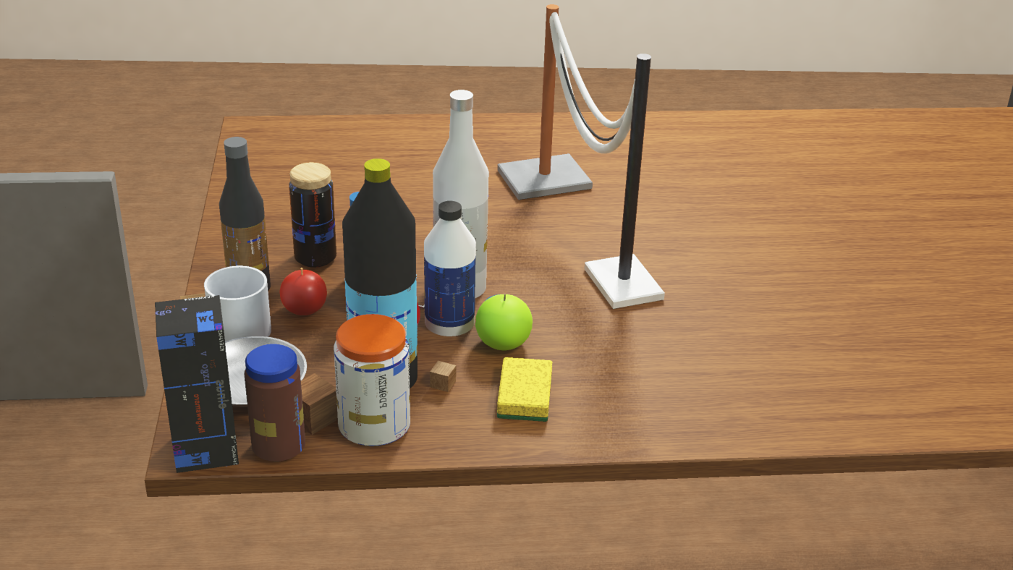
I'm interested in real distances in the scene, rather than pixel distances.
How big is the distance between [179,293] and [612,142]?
190.0 centimetres

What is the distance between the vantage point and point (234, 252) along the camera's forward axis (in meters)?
1.819

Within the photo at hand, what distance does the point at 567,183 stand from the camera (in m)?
2.130

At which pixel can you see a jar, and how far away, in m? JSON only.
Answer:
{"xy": [274, 402], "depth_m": 1.518}

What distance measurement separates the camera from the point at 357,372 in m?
1.536

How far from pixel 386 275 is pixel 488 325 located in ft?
0.671

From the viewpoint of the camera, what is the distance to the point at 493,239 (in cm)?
200.8

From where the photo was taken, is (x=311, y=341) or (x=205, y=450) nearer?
(x=205, y=450)

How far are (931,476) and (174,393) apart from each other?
1.970 metres

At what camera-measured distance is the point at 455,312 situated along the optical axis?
1.776m

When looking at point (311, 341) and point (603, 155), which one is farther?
point (603, 155)

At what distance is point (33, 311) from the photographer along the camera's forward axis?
2.929 metres

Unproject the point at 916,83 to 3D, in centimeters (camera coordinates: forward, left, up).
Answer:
(466.0, -144.5, 71.1)

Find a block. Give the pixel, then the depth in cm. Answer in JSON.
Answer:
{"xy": [318, 403], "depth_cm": 160.3}

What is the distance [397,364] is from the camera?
5.068 ft

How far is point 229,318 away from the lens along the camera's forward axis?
1.731 metres

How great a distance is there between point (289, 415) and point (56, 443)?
1.604 meters

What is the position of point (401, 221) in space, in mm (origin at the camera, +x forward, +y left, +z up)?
(1565, 125, 75)

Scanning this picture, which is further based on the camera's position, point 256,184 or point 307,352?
point 256,184
